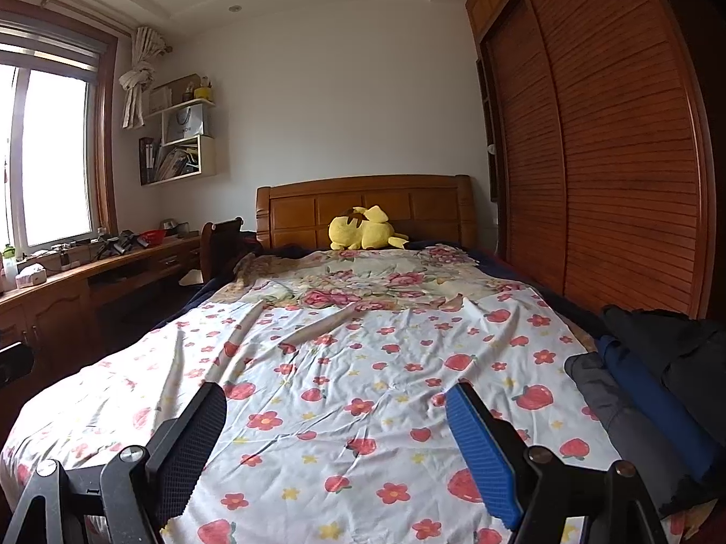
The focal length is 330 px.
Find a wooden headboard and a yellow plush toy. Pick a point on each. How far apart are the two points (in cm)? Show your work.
Wooden headboard: pixel (425, 207), depth: about 191.7 cm
Yellow plush toy: pixel (363, 228), depth: about 180.3 cm
Gap in the image plane: about 43.6 cm
Depth gap = 191.7 - 180.3 = 11.4 cm
Total distance = sqrt(gap in the image plane^2 + depth gap^2) = sqrt(43.6^2 + 11.4^2) = 45.1 cm
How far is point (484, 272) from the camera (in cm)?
138.7
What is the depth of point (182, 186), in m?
2.076
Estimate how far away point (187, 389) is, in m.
0.623
